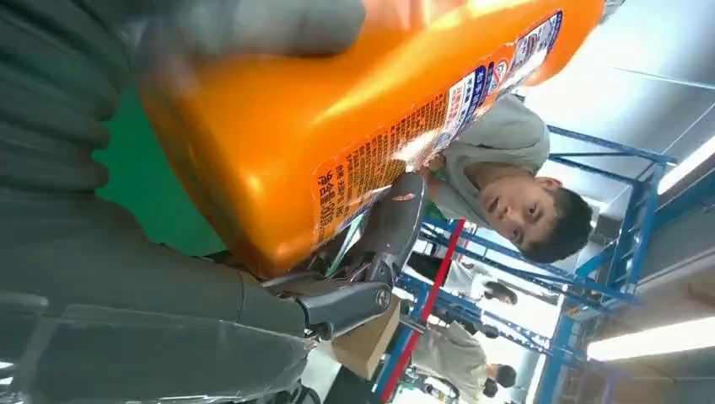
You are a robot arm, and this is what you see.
How much farther from the viewer is the point at (438, 167) than the point at (126, 179)?
Answer:
26.3 inches
What's the distance to the point at (548, 209) from the camera position?
Answer:
27.6 inches
Calculate the distance from the point at (548, 209) to the point at (193, 219).
Answer:
24.8 inches
With the point at (130, 139) as zero, what's the depth of the point at (152, 215)?
Answer:
1.7 inches
Need depth of the point at (193, 219) from the camera.
Answer:
14.2 inches
How far is the point at (126, 179) from the point at (133, 112)?
Answer:
2.1 inches
How much distance separates the camera from the point at (133, 112)?
Answer:
10.5 inches
